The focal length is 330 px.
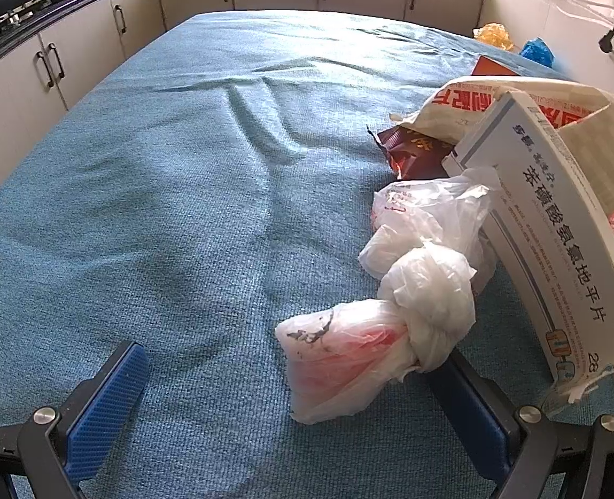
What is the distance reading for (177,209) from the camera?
146 mm

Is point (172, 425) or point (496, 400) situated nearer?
point (496, 400)

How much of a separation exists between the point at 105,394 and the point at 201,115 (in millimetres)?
181

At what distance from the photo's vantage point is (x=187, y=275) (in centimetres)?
12.6

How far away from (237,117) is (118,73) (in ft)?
0.578

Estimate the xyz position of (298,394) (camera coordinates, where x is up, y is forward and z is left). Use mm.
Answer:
(-42, 88, 2)

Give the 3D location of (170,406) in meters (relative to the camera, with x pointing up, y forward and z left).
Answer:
(-0.053, 0.095, 0.045)

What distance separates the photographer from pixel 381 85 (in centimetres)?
23.2

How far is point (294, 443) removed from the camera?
0.091m

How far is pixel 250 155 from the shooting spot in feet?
0.563

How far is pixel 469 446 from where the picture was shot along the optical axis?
0.072 meters

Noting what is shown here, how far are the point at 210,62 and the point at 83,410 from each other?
28.6 cm

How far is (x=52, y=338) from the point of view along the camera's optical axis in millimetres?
103

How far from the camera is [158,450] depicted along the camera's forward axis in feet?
0.280

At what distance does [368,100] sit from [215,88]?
11.5 centimetres

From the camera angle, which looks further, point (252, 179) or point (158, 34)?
point (158, 34)

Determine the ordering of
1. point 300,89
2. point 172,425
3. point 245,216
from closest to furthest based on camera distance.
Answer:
point 172,425
point 245,216
point 300,89

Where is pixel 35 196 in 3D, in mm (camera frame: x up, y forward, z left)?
(33, 151, 168)

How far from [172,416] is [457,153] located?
0.141 meters

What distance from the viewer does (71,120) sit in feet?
0.664

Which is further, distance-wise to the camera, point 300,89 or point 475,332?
point 300,89

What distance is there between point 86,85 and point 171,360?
3.769ft

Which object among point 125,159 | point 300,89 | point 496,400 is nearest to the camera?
point 496,400
